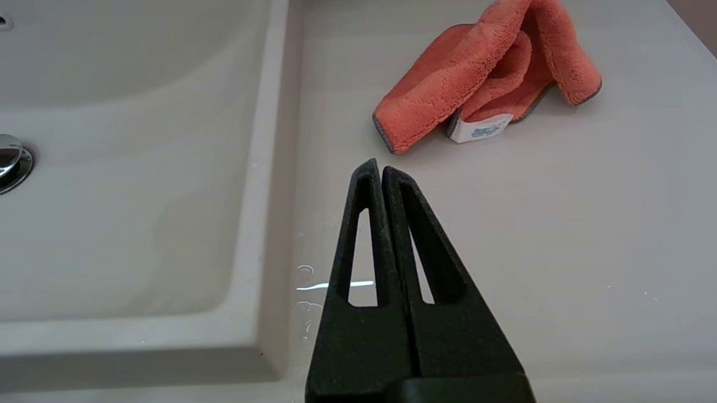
In this image, which is closer: the surface at 561,350 or the towel at 488,72?
(a) the surface at 561,350
(b) the towel at 488,72
a
In terms of distance to the camera, which is greater: the counter at 584,230 or the surface at 18,226?
(a) the counter at 584,230
(b) the surface at 18,226
b
At what distance from the camera does the surface at 316,43 appear?
(a) 21 centimeters
(b) 42 centimeters
(c) 84 centimeters
(d) 169 centimeters
b
How far is the surface at 83,328 from where the picture was taken?
(a) 11 centimeters
(b) 19 centimeters
(c) 7 centimeters
(d) 4 centimeters
b
How far into the scene is the surface at 655,301, counting from the camera?
(a) 89 centimeters
(b) 168 centimeters
(c) 25 centimeters
(d) 47 centimeters
c
Check whether the surface at 701,394 lies at a greater depth than the surface at 221,51.
(a) Yes
(b) No
b
how far the surface at 18,226 from the towel at 488,72
(a) 39 centimeters
(b) 83 centimeters
(c) 9 centimeters
(d) 18 centimeters
a
